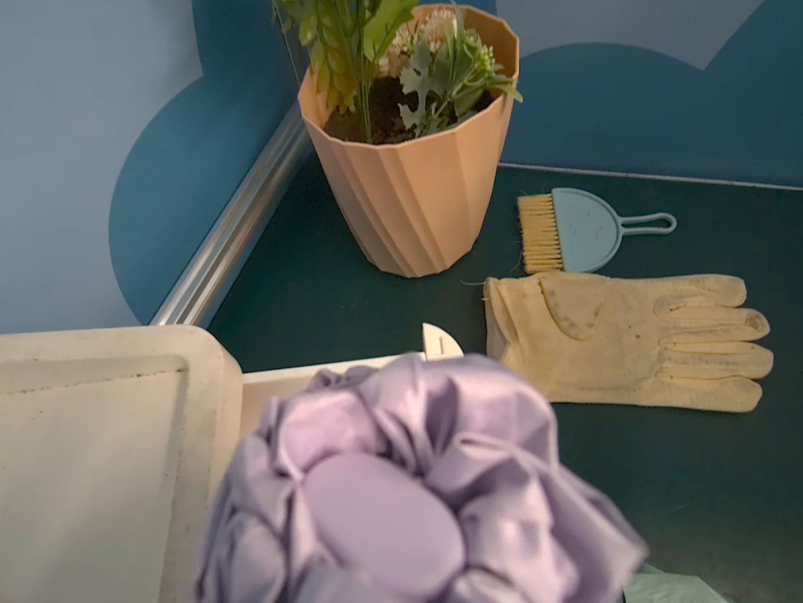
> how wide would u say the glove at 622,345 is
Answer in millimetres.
128 mm.
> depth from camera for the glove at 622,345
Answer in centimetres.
39.3 cm.
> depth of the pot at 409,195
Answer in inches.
14.1 in.
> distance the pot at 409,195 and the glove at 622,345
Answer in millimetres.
247 mm.
